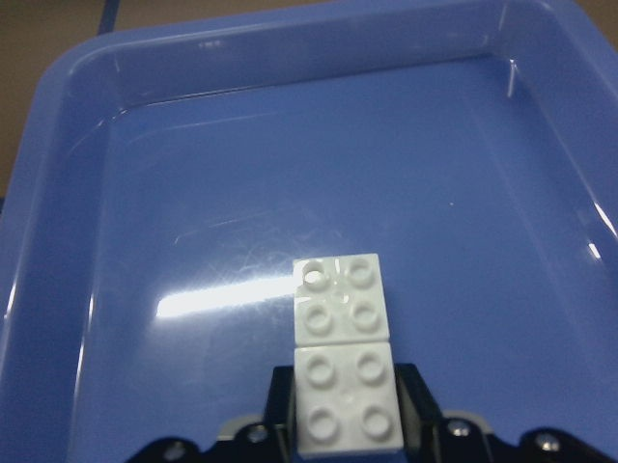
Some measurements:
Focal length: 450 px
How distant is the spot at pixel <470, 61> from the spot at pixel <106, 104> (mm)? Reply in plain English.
Measured in 3D, the distance from the spot at pixel <106, 104> to the spot at pixel <470, 61> is 195 millimetres.
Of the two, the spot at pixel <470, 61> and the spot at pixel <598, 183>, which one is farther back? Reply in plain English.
Of the spot at pixel <470, 61> and the spot at pixel <598, 183>, the one with the larger depth is the spot at pixel <470, 61>.
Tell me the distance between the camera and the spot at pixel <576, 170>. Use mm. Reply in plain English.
The distance between the lens and the spot at pixel <576, 170> is 201 millimetres.
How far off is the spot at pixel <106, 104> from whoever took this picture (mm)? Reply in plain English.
The range from the camera to the spot at pixel <106, 104> is 233 millimetres.
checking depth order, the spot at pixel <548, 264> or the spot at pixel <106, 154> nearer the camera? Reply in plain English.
In this photo, of the spot at pixel <548, 264> and the spot at pixel <106, 154>, the one closer to the camera is the spot at pixel <548, 264>.
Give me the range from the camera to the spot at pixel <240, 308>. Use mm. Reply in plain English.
The depth of the spot at pixel <240, 308> is 179 millimetres.
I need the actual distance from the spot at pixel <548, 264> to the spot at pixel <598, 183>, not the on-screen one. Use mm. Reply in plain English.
The estimated distance from the spot at pixel <598, 183> to the spot at pixel <548, 264> is 45 millimetres.
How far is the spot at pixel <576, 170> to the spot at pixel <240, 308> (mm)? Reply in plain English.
Measured in 3D, the distance from the spot at pixel <576, 170> to the spot at pixel <240, 308> is 160 millimetres.
